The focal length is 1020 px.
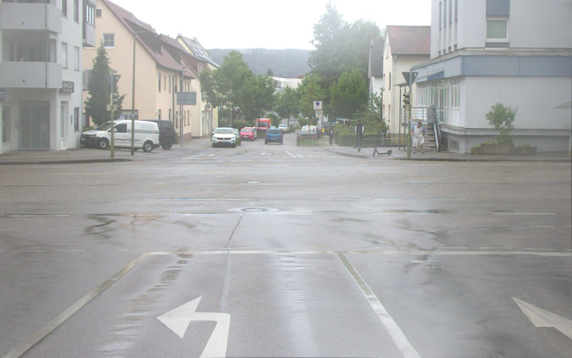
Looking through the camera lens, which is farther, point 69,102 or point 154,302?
point 69,102

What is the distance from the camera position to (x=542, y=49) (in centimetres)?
4910

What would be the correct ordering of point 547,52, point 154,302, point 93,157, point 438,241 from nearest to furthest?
point 154,302 < point 438,241 < point 93,157 < point 547,52

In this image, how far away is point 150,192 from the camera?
2957 cm

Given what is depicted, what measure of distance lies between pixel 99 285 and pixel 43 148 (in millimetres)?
39909

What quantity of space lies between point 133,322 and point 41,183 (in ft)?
80.5

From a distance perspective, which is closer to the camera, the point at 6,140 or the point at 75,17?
the point at 6,140

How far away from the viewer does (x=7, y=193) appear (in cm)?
2964

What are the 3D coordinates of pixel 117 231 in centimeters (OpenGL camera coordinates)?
(-330, -111, -2024)

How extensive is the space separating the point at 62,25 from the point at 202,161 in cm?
1261

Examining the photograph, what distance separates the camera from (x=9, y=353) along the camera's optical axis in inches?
304

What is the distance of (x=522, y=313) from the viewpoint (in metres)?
9.93

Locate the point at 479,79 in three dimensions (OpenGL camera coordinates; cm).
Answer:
(949, 460, -4954)

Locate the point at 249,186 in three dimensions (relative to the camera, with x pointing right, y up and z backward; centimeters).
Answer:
(-106, -32, -3132)

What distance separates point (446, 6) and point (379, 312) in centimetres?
5270

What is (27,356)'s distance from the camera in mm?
7706

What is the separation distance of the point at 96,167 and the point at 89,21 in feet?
76.5

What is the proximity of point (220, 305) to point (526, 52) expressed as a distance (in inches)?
1637

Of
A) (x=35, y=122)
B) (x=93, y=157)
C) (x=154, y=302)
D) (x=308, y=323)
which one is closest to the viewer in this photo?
(x=308, y=323)

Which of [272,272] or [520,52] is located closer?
[272,272]

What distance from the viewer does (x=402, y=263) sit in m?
14.0

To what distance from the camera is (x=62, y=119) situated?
5241 centimetres

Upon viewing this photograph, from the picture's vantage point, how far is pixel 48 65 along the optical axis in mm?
48528
